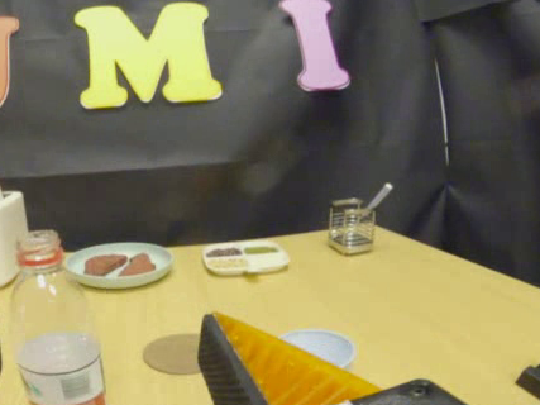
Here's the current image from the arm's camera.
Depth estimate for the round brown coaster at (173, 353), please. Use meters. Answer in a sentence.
Measured from the camera, the round brown coaster at (173, 353) is 0.451 meters away.
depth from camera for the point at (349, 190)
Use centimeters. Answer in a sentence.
The distance between the lens and the point at (349, 190) is 114.2 centimeters.
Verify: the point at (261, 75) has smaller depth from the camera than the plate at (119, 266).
Nope
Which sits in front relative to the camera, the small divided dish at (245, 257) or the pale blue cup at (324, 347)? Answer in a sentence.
Of the small divided dish at (245, 257) and the pale blue cup at (324, 347), nearest the camera position is the pale blue cup.
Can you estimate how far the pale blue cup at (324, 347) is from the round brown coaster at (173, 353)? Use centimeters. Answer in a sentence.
The segment joining the round brown coaster at (173, 353) and the pale blue cup at (324, 347) has a length of 20.5 centimeters.
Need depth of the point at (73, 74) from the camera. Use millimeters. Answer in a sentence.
From the lens, the point at (73, 74) is about 852 millimeters away.
